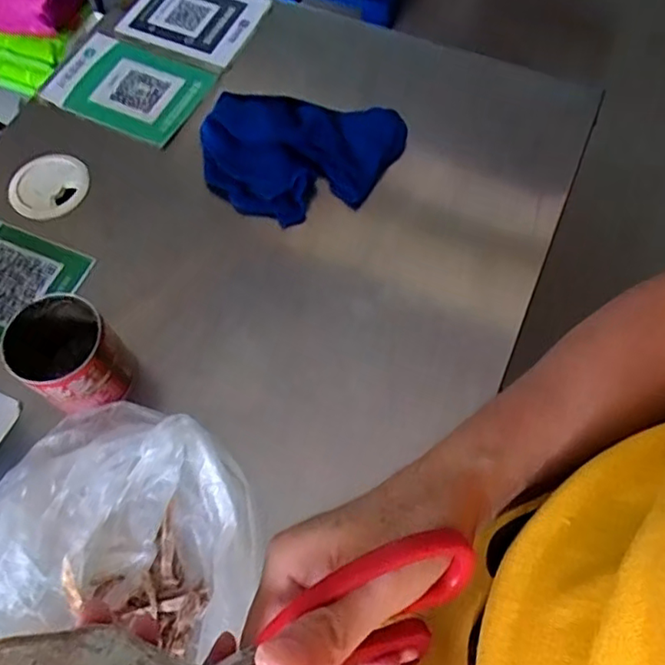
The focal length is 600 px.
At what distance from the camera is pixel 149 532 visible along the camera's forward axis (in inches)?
14.87

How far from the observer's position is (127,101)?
57.1cm

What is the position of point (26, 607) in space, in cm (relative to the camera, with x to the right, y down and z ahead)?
(-17.4, 15.6, 33.9)

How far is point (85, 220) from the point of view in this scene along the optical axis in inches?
20.39

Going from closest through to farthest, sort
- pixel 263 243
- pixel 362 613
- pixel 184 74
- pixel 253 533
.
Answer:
pixel 362 613
pixel 253 533
pixel 263 243
pixel 184 74

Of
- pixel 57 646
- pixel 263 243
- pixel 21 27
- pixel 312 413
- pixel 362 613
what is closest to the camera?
pixel 362 613

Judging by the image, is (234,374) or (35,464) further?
(234,374)

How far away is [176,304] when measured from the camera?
482 mm

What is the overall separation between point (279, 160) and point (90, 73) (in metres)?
0.24

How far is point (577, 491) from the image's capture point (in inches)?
10.09

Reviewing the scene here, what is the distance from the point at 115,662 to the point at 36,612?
136 millimetres

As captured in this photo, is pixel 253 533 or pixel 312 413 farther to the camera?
pixel 312 413

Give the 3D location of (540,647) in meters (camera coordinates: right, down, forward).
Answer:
(0.077, 0.116, 0.220)

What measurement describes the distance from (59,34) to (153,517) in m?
1.48

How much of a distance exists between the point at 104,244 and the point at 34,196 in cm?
8.3

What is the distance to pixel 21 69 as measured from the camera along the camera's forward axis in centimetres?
157.7

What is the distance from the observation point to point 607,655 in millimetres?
184

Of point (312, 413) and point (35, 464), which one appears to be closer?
point (35, 464)

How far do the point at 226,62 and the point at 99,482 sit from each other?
0.42 metres

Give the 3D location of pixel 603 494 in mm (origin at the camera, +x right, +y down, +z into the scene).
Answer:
(114, 68, 252)

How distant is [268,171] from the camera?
0.51 m

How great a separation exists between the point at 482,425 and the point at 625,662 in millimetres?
109

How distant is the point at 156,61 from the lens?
23.59 inches
